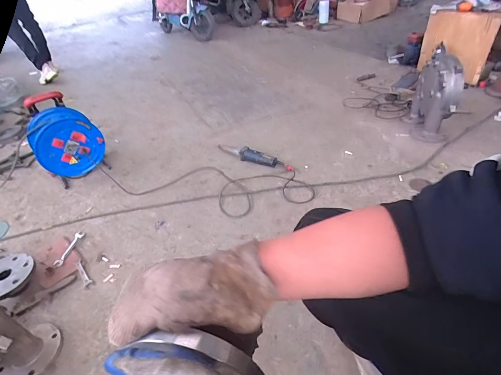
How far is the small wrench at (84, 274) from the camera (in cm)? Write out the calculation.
Edges: (77, 262), (90, 285)
Real size across the view ≈ 9.6 cm
Apparent size = √((90 - 77)² + (285 - 262)²) = 26 px
Focal length ≈ 300 px
Distance from the camera = focal length · real size / apparent size = 300 · 9.6 / 26 = 110.8 cm
